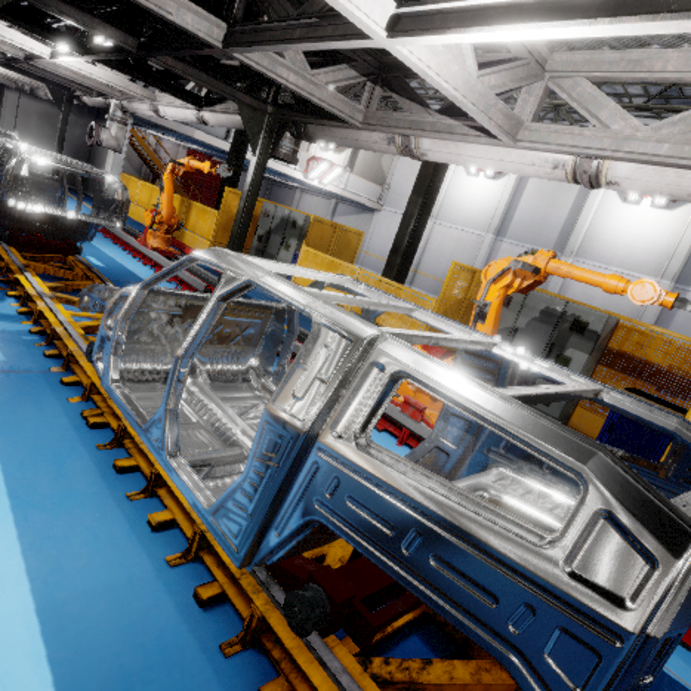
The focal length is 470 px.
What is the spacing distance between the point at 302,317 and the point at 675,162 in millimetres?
7952

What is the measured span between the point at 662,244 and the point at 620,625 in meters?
23.7

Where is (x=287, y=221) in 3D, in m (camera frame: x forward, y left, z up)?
(13.76, 1.75, 3.67)

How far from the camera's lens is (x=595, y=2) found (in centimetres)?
225

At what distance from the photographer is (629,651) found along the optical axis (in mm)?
1296

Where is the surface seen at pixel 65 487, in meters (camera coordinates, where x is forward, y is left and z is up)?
(3.09, 1.93, -0.97)

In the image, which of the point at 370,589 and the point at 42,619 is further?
the point at 370,589

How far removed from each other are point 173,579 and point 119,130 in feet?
39.5

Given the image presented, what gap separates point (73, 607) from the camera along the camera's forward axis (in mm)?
2338

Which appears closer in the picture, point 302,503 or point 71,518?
point 302,503

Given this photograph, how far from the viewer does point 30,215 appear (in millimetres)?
7519

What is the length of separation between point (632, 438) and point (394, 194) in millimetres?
24815

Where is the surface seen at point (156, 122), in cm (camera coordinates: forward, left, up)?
(1871, 789, 926)

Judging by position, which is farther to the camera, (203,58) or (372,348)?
(203,58)

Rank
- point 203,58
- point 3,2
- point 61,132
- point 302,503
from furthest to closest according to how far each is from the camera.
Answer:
point 61,132
point 203,58
point 3,2
point 302,503

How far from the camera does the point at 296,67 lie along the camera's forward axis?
4787mm

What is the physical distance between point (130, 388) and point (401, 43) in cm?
330

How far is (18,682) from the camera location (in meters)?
1.93

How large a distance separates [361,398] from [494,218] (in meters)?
25.5

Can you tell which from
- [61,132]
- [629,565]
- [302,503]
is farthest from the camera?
[61,132]

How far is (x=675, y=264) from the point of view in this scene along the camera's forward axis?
67.2 feet

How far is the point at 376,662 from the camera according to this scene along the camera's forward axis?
2555 millimetres

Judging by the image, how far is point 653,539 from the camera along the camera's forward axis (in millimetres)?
1332
